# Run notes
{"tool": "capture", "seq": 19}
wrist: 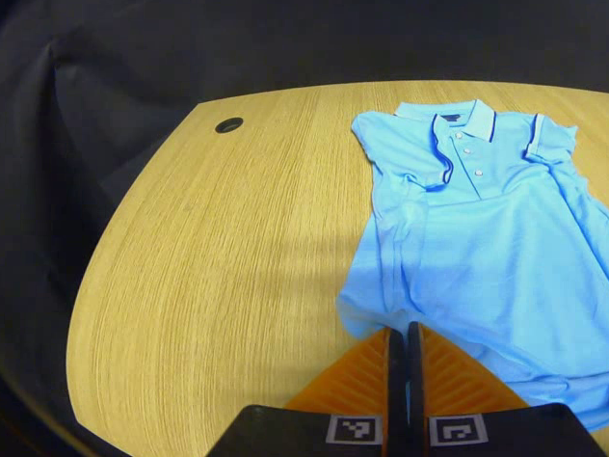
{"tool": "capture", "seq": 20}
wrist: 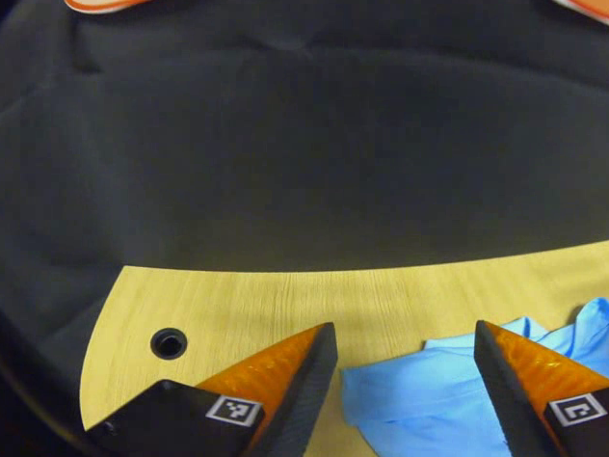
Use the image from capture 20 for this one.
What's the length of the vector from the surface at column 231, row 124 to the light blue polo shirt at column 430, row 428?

35.4 cm.

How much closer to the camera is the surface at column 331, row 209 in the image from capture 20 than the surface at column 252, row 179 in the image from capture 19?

11.6 cm.

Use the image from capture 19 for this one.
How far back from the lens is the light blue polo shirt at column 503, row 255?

24.3 cm.

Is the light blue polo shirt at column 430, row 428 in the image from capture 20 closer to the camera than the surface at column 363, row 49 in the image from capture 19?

Yes.

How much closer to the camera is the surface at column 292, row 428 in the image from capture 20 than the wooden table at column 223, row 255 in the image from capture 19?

25.7 cm.

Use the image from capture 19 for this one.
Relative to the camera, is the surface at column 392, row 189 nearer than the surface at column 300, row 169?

Yes.

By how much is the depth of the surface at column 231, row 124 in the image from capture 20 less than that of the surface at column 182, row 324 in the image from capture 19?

5.1 cm.

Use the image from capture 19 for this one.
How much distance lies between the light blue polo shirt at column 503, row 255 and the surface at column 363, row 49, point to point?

48.0 cm.

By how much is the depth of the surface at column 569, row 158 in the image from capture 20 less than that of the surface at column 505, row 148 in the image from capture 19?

12.9 cm.

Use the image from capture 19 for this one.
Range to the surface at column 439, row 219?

29.6 cm.

